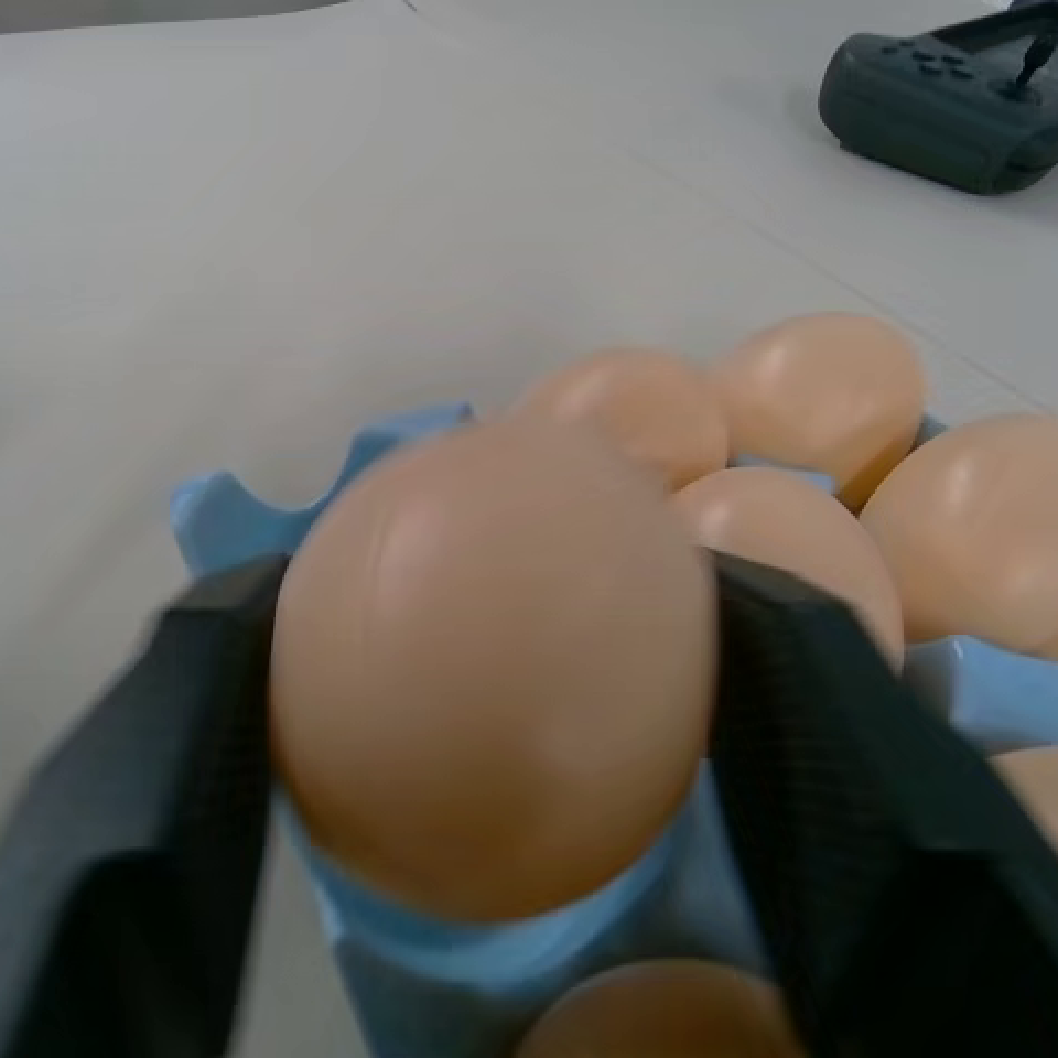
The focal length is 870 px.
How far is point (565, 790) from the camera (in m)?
0.07
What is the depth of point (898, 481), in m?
0.15
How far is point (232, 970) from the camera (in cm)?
6.9
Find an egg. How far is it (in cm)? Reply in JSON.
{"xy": [492, 651], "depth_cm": 6.9}
